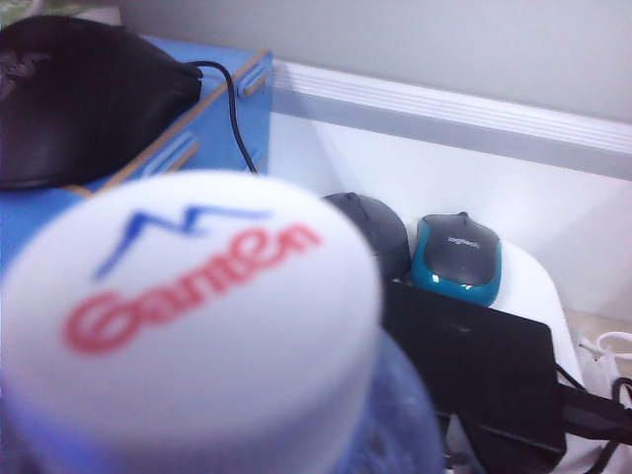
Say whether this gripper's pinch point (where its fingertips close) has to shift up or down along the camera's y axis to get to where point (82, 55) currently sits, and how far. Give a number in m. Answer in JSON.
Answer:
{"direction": "up", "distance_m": 0.106}

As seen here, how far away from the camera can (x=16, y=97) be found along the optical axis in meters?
0.156

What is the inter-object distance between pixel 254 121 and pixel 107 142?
0.469 ft

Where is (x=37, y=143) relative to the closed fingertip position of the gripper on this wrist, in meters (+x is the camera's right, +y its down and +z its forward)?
(-0.089, -0.069, 0.060)

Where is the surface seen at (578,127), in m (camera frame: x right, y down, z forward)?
(0.175, -0.073, 0.307)

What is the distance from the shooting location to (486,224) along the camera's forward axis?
0.352m

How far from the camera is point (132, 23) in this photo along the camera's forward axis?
332 mm

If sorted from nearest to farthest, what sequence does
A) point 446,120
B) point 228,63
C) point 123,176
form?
point 123,176 < point 228,63 < point 446,120

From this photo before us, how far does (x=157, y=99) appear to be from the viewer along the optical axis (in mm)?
195

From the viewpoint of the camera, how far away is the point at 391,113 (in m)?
0.323

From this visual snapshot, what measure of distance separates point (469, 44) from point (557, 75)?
6.3cm

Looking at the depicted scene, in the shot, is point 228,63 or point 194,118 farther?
point 228,63

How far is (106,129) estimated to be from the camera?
0.170 meters

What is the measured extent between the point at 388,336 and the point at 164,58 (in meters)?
0.172

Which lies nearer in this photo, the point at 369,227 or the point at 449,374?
the point at 449,374

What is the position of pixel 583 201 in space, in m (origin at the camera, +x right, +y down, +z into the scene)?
(0.192, -0.025, 0.331)

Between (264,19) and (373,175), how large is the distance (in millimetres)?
136

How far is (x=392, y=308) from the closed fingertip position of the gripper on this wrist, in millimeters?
156

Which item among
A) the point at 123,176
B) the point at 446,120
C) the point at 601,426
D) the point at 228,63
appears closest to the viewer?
the point at 123,176

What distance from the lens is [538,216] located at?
342 mm

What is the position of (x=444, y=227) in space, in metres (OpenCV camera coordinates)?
(0.090, -0.006, 0.327)

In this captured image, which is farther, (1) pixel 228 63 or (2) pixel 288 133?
(2) pixel 288 133

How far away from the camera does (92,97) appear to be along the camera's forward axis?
170 mm

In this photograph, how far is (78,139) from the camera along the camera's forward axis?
16.2 cm

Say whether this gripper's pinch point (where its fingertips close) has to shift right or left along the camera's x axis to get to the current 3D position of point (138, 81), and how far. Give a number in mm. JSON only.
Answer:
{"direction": "left", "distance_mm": 68}

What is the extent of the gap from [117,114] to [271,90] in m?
0.164

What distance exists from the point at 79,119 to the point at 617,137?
12.72 inches
